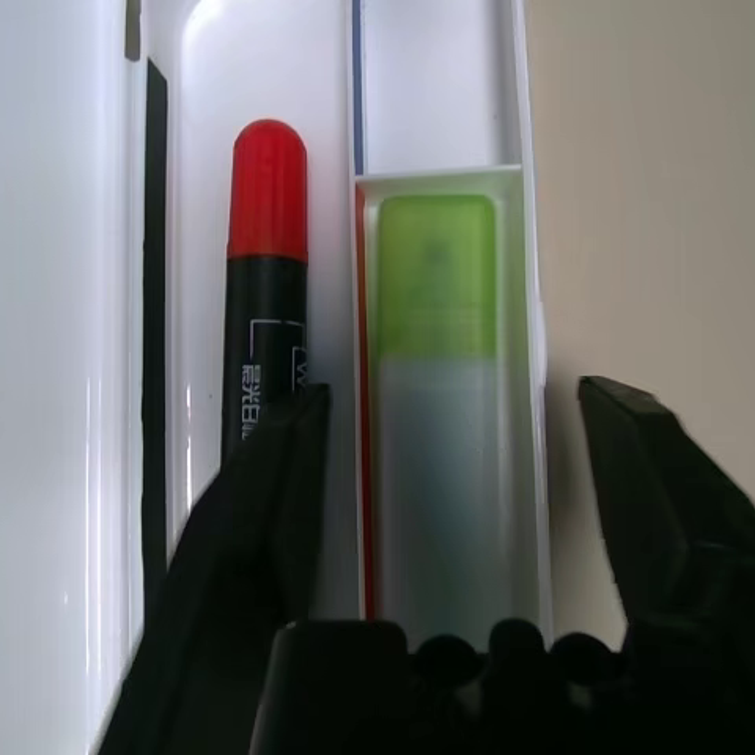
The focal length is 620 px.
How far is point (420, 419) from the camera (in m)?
0.129
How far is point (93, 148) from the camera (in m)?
0.135
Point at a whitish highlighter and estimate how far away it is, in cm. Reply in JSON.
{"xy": [436, 394], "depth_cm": 12.9}
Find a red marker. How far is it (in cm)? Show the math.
Location: (266, 220)
Edges: (227, 290), (306, 292)
Size in the image = sqrt((306 - 227)**2 + (292 - 290)**2) = 79 px
Real size ~ 1.7 cm
Depth = focal length * real size / size in the image = 620 * 1.7 / 79 = 13.3 cm
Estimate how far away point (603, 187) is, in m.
0.138
